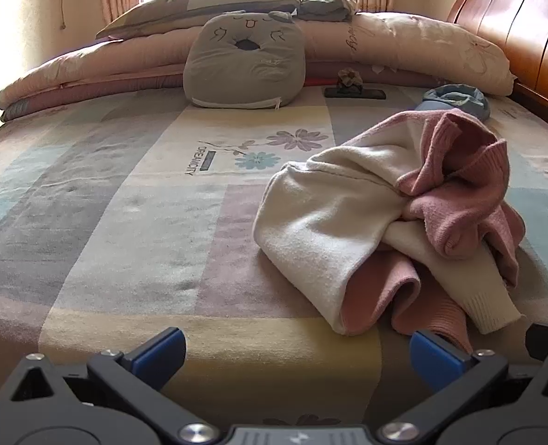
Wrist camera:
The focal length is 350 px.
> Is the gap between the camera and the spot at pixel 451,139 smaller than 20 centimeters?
no
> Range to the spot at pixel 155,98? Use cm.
approximately 91.5 centimeters
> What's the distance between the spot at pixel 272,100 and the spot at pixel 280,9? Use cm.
approximately 39.5 centimeters
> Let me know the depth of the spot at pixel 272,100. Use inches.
approximately 29.9 inches
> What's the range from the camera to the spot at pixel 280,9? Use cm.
approximately 90.5 centimeters
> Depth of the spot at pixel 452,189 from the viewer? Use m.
approximately 0.283 meters
